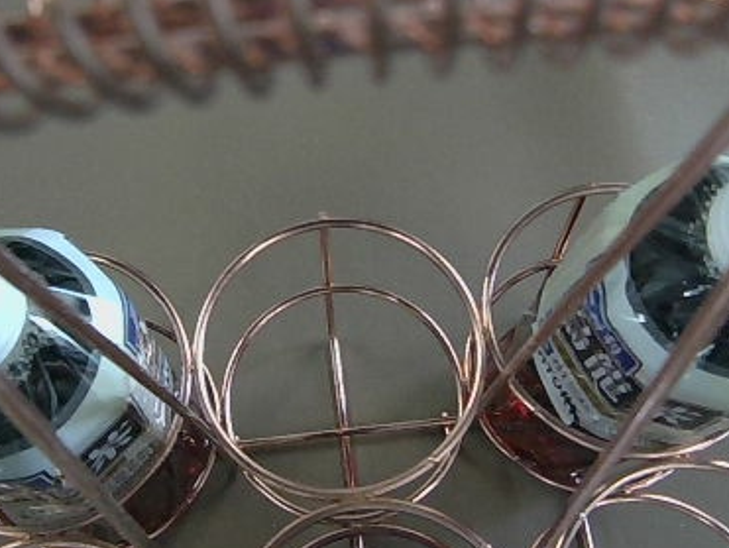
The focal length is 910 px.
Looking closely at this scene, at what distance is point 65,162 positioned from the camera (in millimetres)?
427

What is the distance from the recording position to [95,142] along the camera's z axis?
1.417ft

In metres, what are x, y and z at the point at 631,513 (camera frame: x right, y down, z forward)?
(0.105, 0.095, 0.366)

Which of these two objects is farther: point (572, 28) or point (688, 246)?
point (688, 246)

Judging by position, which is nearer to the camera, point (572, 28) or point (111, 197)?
point (572, 28)

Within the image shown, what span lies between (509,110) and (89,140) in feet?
0.661

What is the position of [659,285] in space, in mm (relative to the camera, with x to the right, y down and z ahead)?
(66, 3, 209)

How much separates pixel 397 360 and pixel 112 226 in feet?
0.470

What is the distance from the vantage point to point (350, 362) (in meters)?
0.391

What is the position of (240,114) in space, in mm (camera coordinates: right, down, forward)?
(-60, -77, 438)

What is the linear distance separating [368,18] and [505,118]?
0.381 meters

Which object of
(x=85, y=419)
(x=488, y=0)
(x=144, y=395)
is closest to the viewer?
(x=488, y=0)

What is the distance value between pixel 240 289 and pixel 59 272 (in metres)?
0.196

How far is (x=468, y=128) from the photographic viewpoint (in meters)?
0.436

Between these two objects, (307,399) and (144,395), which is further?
(307,399)

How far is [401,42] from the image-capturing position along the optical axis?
2.71 inches

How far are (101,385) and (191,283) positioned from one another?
201 mm

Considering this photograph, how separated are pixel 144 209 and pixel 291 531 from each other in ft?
0.541

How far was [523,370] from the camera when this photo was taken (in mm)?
290

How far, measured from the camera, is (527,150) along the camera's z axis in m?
0.431

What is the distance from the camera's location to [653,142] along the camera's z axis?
433mm

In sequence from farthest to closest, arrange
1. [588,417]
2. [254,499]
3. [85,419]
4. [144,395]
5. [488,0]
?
[254,499] > [588,417] > [144,395] > [85,419] > [488,0]

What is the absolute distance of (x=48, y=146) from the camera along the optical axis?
43.1 cm
